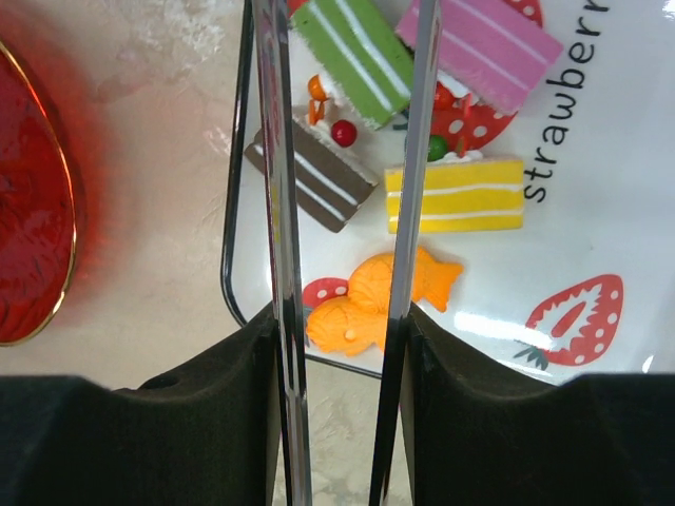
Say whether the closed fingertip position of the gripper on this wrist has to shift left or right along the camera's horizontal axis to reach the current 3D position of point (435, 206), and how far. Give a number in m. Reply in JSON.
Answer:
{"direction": "right", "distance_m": 0.045}

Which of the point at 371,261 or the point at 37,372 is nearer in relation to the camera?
the point at 371,261

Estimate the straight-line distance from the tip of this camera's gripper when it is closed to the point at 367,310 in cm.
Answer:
8.1

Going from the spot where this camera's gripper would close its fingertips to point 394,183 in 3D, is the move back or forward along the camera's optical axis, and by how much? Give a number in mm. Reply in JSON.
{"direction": "forward", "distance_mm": 52}

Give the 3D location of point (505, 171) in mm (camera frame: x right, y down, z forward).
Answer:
(74, -40, 190)

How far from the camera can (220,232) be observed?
26.3 cm

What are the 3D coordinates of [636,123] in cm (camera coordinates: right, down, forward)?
(14.0, -6.4, 19.5)

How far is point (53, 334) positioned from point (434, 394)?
0.351m

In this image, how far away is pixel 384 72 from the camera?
0.610 ft

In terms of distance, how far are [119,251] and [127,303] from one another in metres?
0.039

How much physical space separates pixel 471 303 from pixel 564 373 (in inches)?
2.73

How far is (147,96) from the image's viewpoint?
24.4cm

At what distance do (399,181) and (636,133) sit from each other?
0.382ft

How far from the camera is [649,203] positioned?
0.205 metres

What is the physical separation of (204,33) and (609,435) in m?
0.257

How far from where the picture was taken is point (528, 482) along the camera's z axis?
44 mm

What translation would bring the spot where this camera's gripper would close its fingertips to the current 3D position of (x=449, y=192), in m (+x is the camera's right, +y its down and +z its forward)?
(0.051, -0.047, 0.047)

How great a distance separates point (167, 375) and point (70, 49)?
0.258m

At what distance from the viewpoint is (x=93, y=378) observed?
32.9 centimetres

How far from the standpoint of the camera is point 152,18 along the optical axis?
229 mm

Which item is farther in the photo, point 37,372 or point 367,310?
point 37,372

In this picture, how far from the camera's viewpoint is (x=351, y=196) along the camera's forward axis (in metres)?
0.208

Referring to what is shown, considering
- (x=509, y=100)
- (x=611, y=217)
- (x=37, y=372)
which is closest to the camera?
(x=509, y=100)

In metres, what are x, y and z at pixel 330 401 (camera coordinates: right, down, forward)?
(-0.010, 0.099, 0.287)

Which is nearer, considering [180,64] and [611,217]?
[611,217]

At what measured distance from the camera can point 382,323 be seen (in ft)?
0.784

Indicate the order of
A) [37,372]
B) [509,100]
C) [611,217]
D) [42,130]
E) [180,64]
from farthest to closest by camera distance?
[37,372] > [42,130] > [180,64] > [611,217] > [509,100]
